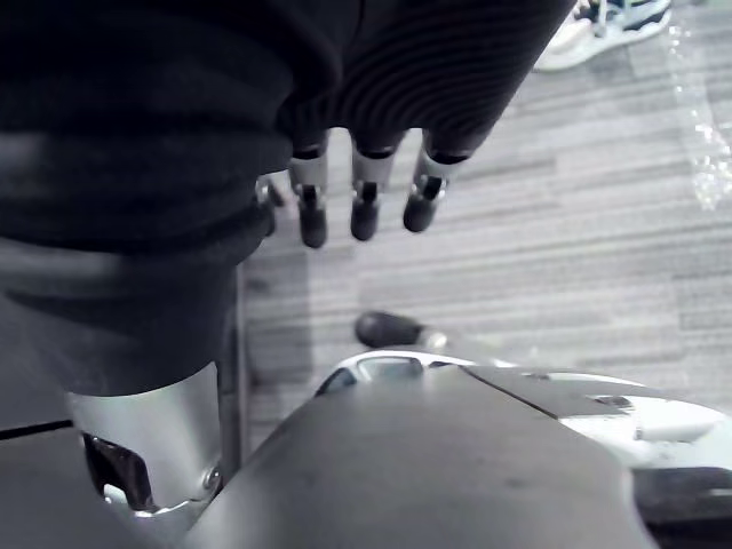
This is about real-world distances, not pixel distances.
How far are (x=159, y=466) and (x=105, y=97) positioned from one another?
0.057 metres

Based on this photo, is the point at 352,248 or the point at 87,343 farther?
the point at 352,248

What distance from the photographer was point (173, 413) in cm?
5.9

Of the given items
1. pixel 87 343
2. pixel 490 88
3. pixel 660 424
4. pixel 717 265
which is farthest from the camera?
pixel 717 265

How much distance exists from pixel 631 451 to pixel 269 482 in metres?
0.143

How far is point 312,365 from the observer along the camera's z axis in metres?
0.592

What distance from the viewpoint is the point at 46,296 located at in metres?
0.046

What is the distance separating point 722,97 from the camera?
0.484 m

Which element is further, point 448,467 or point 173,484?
point 448,467

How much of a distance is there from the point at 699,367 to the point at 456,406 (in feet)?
1.732

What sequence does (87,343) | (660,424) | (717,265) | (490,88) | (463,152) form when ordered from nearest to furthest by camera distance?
(87,343) → (490,88) → (463,152) → (660,424) → (717,265)

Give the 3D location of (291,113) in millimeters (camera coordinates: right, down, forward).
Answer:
(-15, -40, 80)

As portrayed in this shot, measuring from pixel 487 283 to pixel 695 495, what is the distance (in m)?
0.444

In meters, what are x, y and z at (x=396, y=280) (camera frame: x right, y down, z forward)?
(0.064, -0.012, 0.576)

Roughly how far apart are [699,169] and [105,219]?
695 millimetres

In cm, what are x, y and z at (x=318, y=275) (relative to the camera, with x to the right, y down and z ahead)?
(-7.0, -2.3, 61.4)

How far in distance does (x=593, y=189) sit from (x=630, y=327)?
20.8 centimetres

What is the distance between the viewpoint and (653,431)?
0.148m

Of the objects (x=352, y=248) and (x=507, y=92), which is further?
(x=352, y=248)

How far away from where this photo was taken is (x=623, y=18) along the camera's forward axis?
52.5 cm

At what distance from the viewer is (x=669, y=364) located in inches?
18.41

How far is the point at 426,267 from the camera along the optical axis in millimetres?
566

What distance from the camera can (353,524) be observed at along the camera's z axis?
3.02 inches
